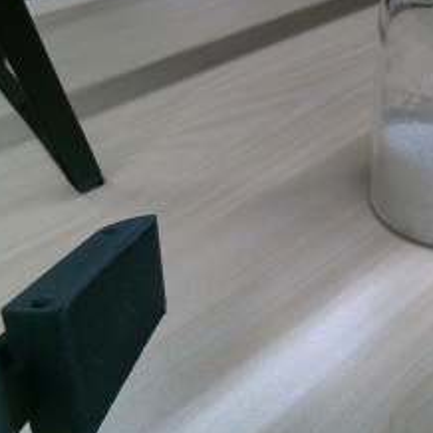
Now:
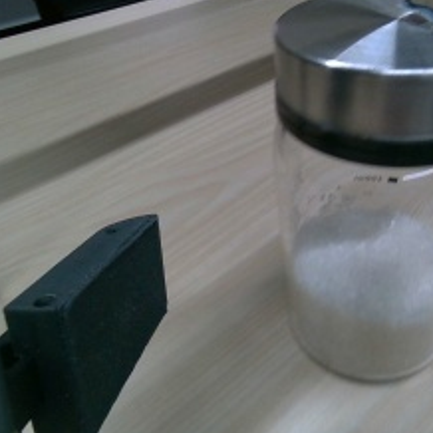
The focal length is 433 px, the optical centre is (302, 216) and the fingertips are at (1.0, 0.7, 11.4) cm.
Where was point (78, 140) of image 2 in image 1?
[161, 66]
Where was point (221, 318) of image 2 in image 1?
[306, 201]
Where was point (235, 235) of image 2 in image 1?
[313, 140]
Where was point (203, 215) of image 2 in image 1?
[282, 124]
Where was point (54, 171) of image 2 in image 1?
[142, 91]
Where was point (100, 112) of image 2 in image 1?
[176, 45]
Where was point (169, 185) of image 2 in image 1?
[248, 102]
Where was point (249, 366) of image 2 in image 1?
[334, 236]
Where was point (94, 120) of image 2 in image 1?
[172, 51]
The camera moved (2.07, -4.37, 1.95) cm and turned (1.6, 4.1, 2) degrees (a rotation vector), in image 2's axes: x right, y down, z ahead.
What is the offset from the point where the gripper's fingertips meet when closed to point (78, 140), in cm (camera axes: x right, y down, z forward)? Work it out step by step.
Same point in image 1: (161, 66)
Lens distortion: small
Without the rotation = (161, 66) rotated by (-1.6, -4.1, -2) degrees = (122, 81)
Disparity in y = 81 − 140 = -59 px
Pixels from centre = 81 − 216 = -135 px
Depth = (focal length × move down − pixels from centre × move ahead) / disparity = (433 × (-4.37) − (-135) × 1.95) / (-59) = (-1892.21 − (-263.25)) / (-59) = -1628.96 / (-59) = 27.6 cm
Right of the camera ≈ -14.4 cm
Down from the camera ≈ -5.0 cm
Offset = (right, down, depth) − fingertips = (-14.4, -5.0, 27.6) − (1.0, 0.7, 11.4) = (-15.4, -5.7, 16.2) cm
Would the fingertips close on that exact spot? no
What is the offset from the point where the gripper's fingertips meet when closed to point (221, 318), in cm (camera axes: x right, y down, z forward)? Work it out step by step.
Same point in image 1: (306, 201)
Lens distortion: small
Without the rotation = (306, 201) rotated by (-1.6, -4.1, -2) degrees = (275, 213)
Disparity in y = 213 − 318 = -105 px
Pixels from centre = 213 − 216 = -3 px
Depth = (focal length × move down − pixels from centre × move ahead) / disparity = (433 × (-4.37) − (-3) × 1.95) / (-105) = (-1892.21 − (-5.85)) / (-105) = -1886.36 / (-105) = 18.0 cm
Right of the camera = (x − centre x) × depth / focal length = (221 − 302) × 18.0 / 433 = -3.4 cm
Down from the camera = (y − centre y) × depth / focal length = (318 − 216) × 18.0 / 433 = 4.2 cm
Offset = (right, down, depth) − fingertips = (-3.4, 4.2, 18.0) − (1.0, 0.7, 11.4) = (-4.4, 3.5, 6.6) cm
Would the fingertips close on that exact spot? no
